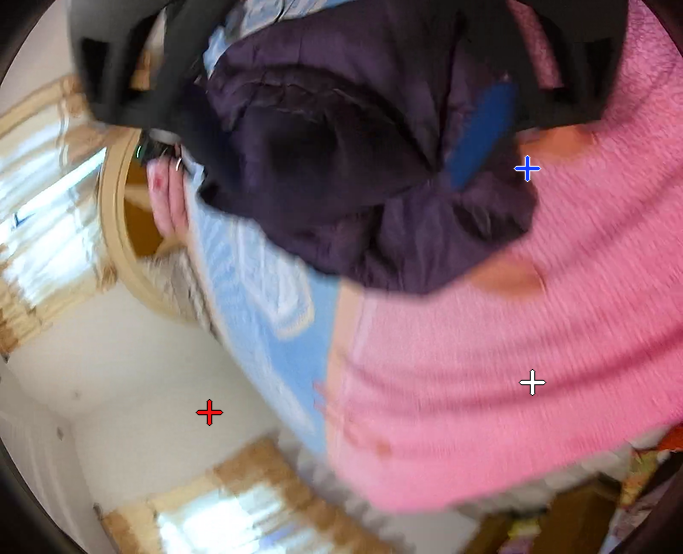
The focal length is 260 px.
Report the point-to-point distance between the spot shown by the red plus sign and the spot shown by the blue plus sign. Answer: It comes to 240.0 cm.
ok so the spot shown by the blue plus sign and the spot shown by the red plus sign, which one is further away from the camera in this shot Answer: The spot shown by the red plus sign.
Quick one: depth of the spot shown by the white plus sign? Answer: It's roughly 15.9 cm from the lens.
